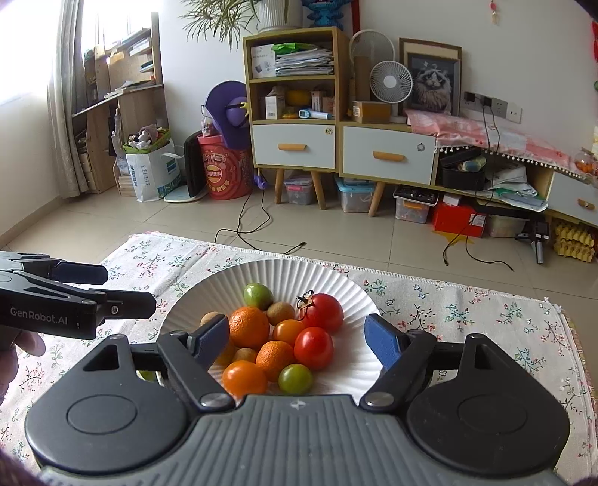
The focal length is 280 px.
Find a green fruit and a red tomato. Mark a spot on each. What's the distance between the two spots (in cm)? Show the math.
Green fruit: at (295, 380), depth ≈ 19.8 cm
Red tomato: at (314, 348), depth ≈ 21.4 cm
Gap in the image plane ≈ 2.6 cm
Depth gap = 21.4 − 19.8 = 1.6 cm
Total distance = √(gap in the image plane² + depth gap²) = √(2.6² + 1.6²) = 3.1 cm
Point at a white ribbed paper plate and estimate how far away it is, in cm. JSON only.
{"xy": [354, 370], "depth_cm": 21.2}
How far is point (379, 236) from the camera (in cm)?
104.9
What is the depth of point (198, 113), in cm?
140.2
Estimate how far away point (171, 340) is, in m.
0.084
